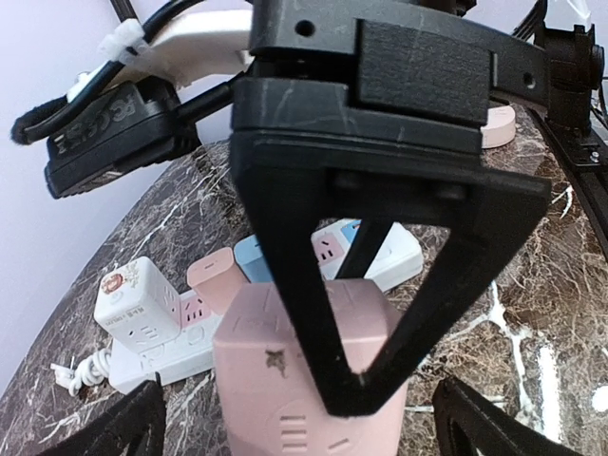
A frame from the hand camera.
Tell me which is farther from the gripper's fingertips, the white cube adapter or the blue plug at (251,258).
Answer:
white cube adapter
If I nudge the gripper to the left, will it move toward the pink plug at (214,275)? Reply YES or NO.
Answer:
YES.
